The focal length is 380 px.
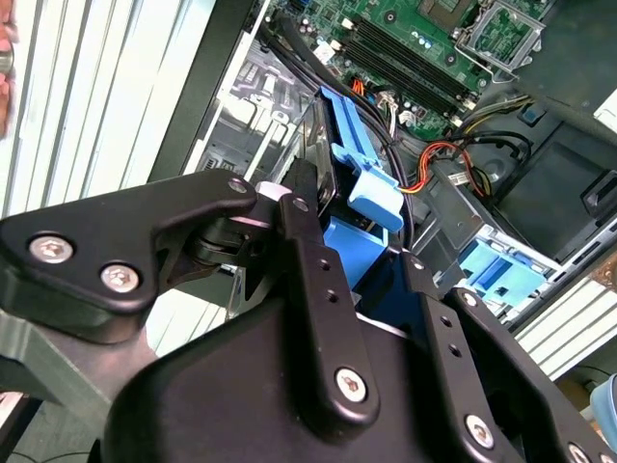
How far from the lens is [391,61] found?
378 millimetres

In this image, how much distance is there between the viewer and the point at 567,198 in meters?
0.372

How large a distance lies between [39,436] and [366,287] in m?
2.806

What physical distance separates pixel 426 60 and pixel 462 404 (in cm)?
37.8

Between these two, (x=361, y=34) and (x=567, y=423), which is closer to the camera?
(x=567, y=423)

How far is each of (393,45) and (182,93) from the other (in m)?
0.225

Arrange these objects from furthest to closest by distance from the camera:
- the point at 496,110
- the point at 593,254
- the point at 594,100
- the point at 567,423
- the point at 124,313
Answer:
the point at 496,110
the point at 593,254
the point at 594,100
the point at 567,423
the point at 124,313

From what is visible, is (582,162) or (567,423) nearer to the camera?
(567,423)

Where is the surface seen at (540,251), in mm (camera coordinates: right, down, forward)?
(231, 22, 375)

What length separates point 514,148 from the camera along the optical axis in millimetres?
438

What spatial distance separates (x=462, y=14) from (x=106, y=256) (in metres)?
0.402

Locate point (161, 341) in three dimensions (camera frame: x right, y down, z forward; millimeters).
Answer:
(-232, 179, 604)

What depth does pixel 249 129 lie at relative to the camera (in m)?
0.429

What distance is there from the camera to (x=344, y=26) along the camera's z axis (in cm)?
35.0

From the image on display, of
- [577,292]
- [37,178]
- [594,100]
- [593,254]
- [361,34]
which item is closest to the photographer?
[594,100]

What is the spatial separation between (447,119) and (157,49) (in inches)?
12.31

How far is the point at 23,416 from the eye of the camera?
0.647 metres

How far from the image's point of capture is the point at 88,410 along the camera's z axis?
0.061 meters

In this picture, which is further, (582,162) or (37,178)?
(37,178)

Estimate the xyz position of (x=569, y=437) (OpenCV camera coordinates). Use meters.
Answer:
(0.055, 0.044, 0.080)

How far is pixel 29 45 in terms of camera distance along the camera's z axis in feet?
1.256

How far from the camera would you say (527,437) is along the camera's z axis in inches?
3.36
